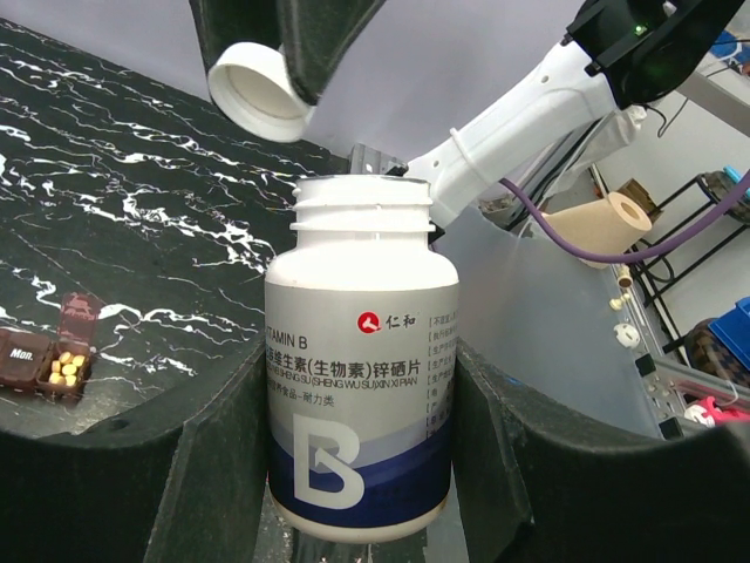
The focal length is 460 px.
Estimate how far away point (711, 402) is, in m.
0.713
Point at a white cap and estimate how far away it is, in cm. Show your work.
Location: (251, 88)
Edges: (220, 58), (306, 125)
Span in pixels = sqrt((306 - 220)^2 + (125 - 58)^2) = 109 px
Actual span: about 3.7 cm
Distance = focal length * actual span / span in pixels = 460 * 3.7 / 109 = 15.6 cm
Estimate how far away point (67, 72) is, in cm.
59.4
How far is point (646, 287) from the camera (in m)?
2.558
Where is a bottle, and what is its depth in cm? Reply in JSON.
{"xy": [363, 302], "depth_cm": 9.8}
